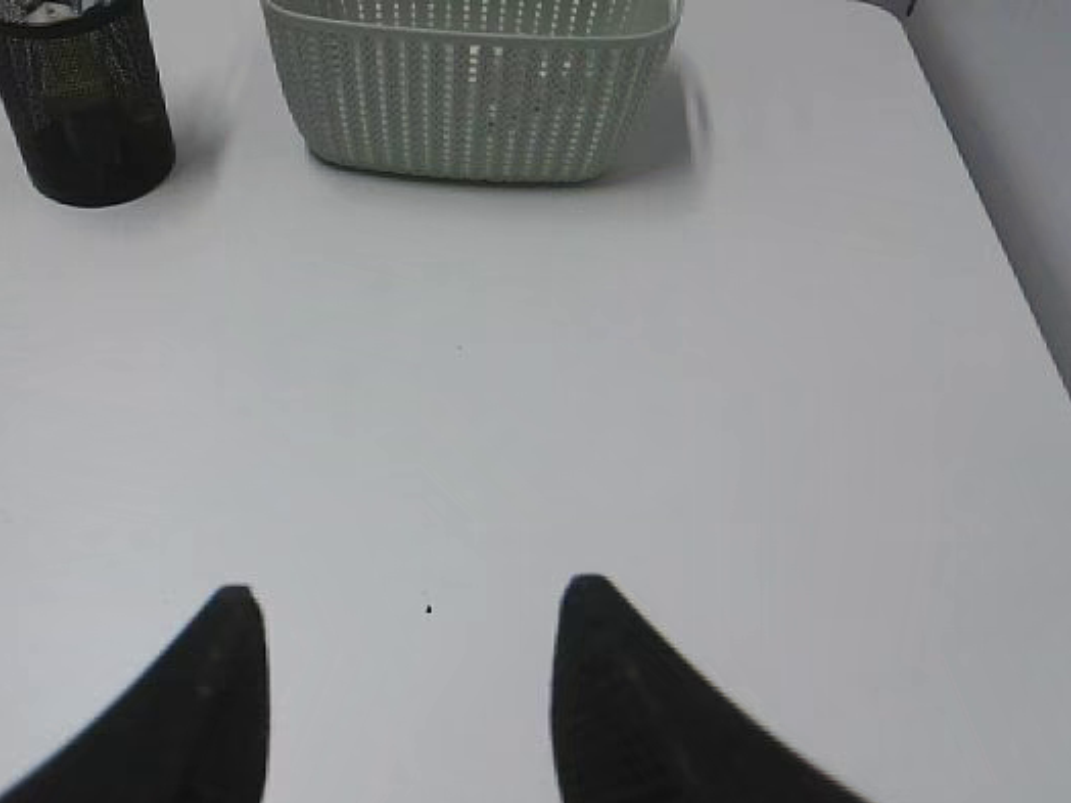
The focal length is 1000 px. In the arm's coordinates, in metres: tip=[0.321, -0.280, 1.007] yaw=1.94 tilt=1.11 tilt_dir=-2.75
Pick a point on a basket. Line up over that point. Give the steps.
Basket: at (473, 84)
Where the gripper would land: below the image
Error right in the image: about 0.028 m
Error up in the image: about 0.378 m
Image right, in the arm's axes = (cos(yaw), sin(yaw)) = (cos(1.94), sin(1.94)) = (-0.361, 0.933)
Image up, in the arm's axes = (-sin(yaw), cos(yaw)) = (-0.933, -0.361)
Move = error right * image right + error up * image up = 0.028 * (-0.361, 0.933) + 0.378 * (-0.933, -0.361) = (-0.363, -0.110) m
Target = tip + move = (0.321, -0.280) + (-0.363, -0.110) = (-0.042, -0.390) m
Distance to move = sqrt((-0.363)^2 + (-0.110)^2) = 0.379 m
Lined up before the move (within 0.02 m)? 0.379 >= 0.02, so no
